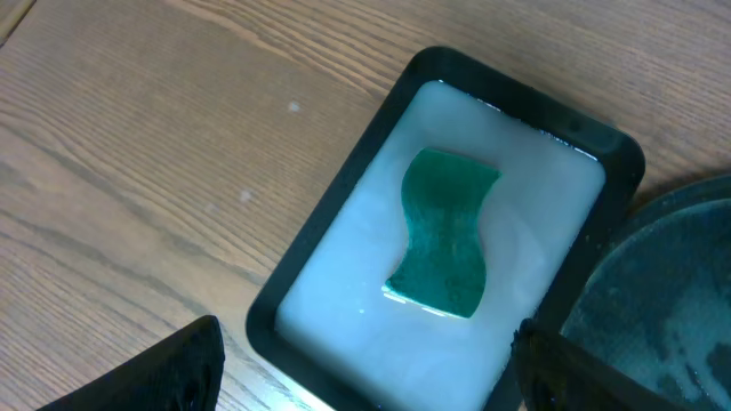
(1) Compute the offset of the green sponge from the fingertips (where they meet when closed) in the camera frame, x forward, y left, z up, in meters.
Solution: (0.167, -0.050, -0.018)
